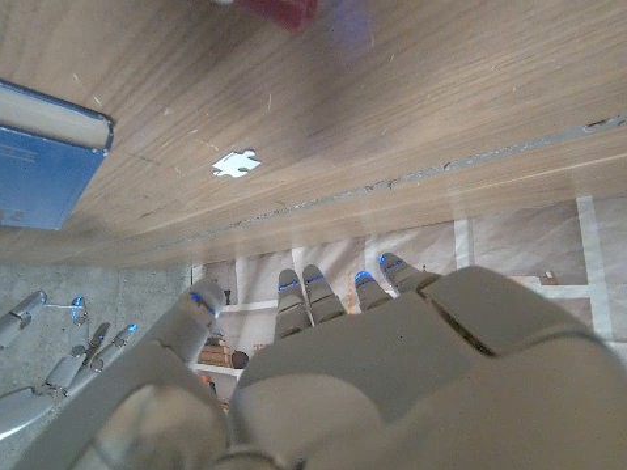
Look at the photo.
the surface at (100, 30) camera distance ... 12.0 cm
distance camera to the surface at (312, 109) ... 18.1 cm
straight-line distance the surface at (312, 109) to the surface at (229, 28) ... 6.8 cm
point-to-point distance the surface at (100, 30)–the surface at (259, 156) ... 12.4 cm
